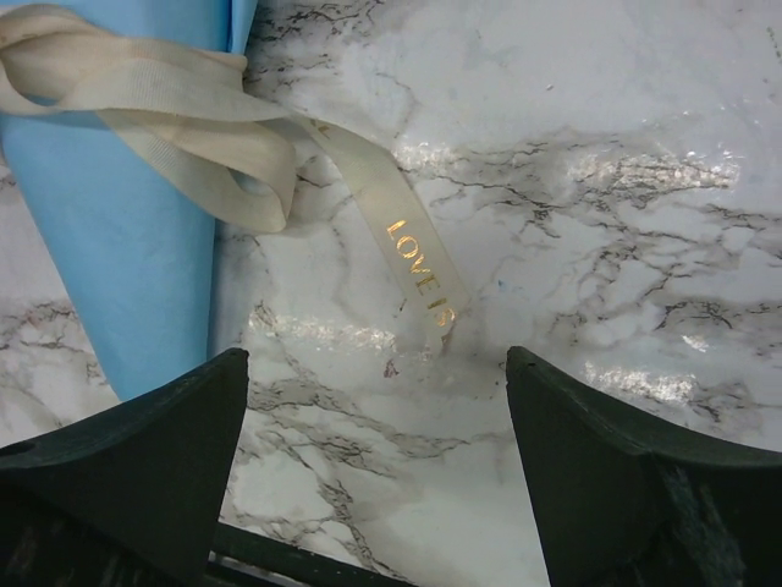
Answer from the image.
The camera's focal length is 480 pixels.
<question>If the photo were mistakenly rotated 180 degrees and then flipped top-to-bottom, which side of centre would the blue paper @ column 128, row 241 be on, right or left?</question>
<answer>right</answer>
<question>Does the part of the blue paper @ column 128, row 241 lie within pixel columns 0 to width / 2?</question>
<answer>yes</answer>
